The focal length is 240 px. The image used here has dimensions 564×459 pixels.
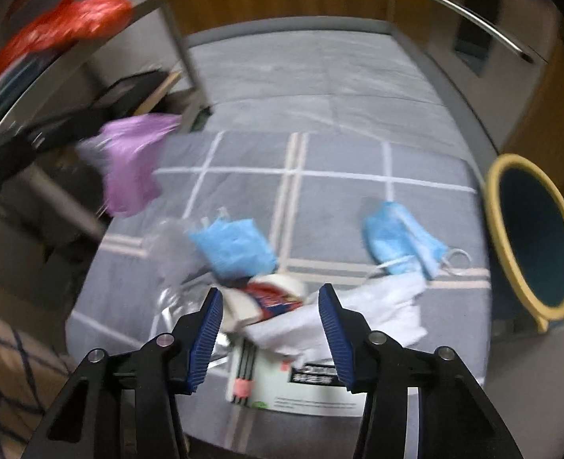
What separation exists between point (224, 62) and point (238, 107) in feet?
1.444

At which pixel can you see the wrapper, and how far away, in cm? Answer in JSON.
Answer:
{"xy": [132, 164], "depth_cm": 11.4}

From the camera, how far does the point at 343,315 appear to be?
93mm

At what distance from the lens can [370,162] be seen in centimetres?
29.9

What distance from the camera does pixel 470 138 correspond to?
56.0cm

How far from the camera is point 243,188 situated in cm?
30.2

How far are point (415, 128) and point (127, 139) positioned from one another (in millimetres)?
765

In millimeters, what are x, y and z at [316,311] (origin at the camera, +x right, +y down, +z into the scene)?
(25, 58, 166)

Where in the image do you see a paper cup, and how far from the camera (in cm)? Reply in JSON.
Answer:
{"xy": [267, 294], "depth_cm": 17.7}

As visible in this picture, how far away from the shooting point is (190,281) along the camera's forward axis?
22.8cm

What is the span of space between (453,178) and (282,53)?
3.312ft

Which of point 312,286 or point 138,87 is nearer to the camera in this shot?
point 312,286

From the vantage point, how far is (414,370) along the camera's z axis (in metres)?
0.062

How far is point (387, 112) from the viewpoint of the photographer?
668 millimetres

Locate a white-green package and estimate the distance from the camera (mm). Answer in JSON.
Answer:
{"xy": [310, 383], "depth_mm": 181}

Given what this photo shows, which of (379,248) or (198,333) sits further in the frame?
(379,248)

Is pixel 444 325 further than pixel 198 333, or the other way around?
pixel 444 325

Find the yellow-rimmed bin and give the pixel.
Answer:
(532, 232)

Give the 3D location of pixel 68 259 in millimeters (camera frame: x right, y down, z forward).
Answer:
(-410, 56, 335)

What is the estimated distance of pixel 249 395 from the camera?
0.589ft

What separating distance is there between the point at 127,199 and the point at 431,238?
0.273 meters
